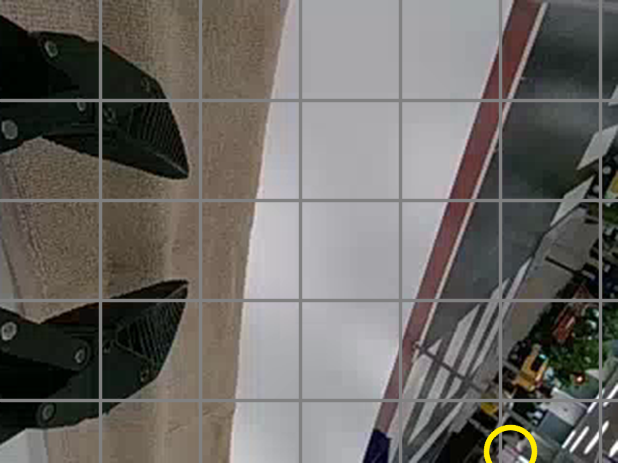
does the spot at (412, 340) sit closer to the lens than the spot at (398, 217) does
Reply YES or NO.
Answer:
NO
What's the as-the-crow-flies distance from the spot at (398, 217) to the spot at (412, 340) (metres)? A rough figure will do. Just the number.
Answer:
3.4
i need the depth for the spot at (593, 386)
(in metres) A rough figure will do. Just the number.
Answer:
9.6
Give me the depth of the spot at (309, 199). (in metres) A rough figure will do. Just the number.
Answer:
0.4
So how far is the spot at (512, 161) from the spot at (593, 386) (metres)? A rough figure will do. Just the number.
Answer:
9.1
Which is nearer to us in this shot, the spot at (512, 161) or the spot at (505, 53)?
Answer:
spot at (505, 53)
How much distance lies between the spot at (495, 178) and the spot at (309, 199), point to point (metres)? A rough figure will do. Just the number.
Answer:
3.4
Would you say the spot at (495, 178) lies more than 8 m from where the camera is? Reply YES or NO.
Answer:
NO
